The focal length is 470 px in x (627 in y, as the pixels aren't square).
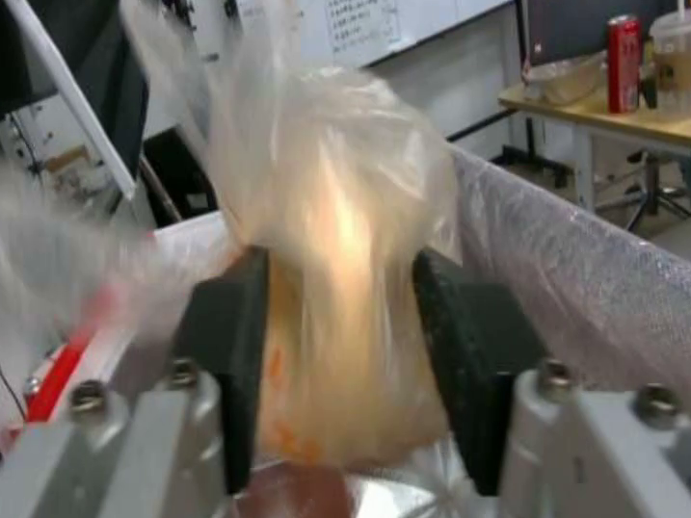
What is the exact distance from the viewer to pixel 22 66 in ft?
3.480

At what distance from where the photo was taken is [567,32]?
44.07 inches

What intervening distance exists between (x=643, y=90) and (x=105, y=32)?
122.3 centimetres

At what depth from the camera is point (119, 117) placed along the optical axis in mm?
1084

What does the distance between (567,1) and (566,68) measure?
121mm

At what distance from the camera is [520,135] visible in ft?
9.874

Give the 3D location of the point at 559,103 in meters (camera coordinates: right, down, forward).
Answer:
(0.547, -0.301, 1.248)

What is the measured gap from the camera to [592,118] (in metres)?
1.149

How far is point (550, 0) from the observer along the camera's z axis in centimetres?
111.1

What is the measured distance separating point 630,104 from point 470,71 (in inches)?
74.85

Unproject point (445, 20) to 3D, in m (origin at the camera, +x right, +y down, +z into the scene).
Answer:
(0.527, -0.955, 2.535)

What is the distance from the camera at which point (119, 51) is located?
107.6 cm

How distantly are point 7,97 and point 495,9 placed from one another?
7.879 ft

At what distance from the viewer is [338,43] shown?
236.8 centimetres

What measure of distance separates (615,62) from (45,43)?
1225 mm

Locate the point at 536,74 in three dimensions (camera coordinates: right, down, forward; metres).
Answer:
(0.469, -0.343, 1.195)

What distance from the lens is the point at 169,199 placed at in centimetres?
244.5
